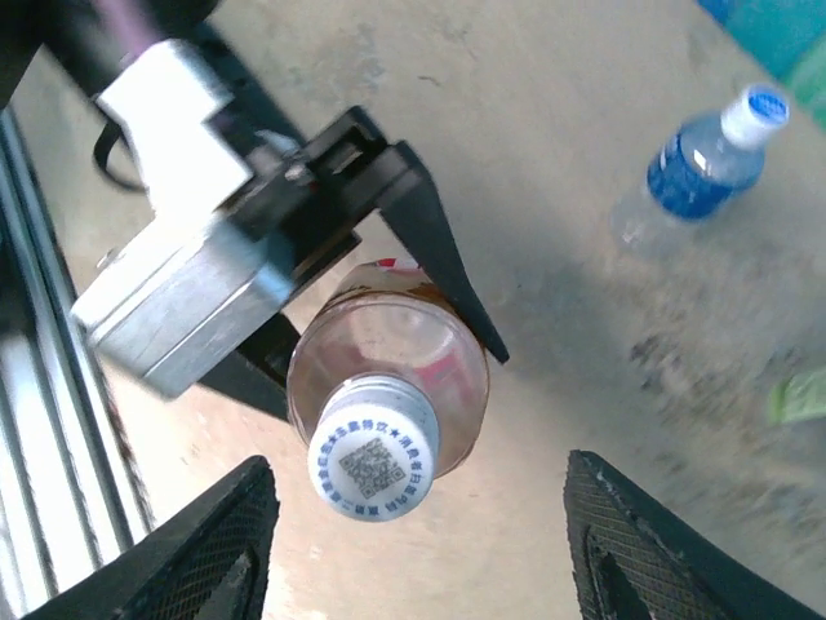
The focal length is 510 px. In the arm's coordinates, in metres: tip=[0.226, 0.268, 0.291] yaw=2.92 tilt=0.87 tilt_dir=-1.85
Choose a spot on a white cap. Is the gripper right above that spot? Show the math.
White cap: at (373, 446)
Where the gripper would land: (416, 485)
Offset right in the image ~ -0.009 m
Offset up in the image ~ 0.008 m
Image right, in the arm's axes = (cos(yaw), sin(yaw)) = (cos(2.92), sin(2.92)) = (-0.976, 0.220)
Image up, in the arm's axes = (-sin(yaw), cos(yaw)) = (-0.220, -0.976)
Move = offset right * image right + offset up * image up = -0.009 * (-0.976, 0.220) + 0.008 * (-0.220, -0.976) = (0.007, -0.010) m
New position = tip + move = (0.226, 0.268) + (0.007, -0.010) = (0.233, 0.258) m
Distance to move = sqrt(0.007**2 + (-0.010)**2) = 0.012 m
Lined up (within 0.02 m)? 0.012 < 0.02, so yes
